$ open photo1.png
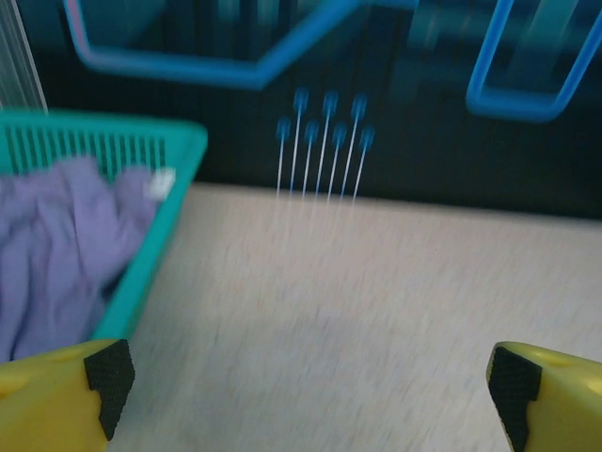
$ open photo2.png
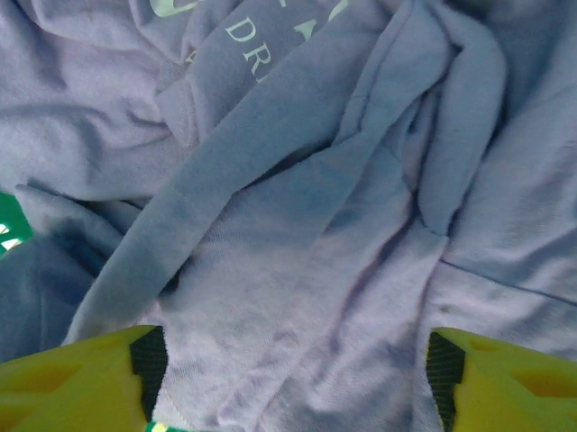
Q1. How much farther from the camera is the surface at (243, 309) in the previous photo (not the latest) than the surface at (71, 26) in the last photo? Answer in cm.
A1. 20.7 cm.

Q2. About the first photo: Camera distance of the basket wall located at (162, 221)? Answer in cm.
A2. ~25.4 cm.

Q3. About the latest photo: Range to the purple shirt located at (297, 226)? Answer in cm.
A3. ~10.2 cm.

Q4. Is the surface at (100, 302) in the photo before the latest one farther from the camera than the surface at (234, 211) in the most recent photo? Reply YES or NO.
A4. YES.

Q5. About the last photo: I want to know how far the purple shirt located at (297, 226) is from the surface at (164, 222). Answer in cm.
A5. ~3.7 cm.

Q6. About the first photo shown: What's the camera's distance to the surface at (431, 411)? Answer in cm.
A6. ~27.4 cm.

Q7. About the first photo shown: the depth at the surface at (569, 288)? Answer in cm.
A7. ~41.1 cm.

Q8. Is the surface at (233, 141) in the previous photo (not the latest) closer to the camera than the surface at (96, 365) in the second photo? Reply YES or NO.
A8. NO.

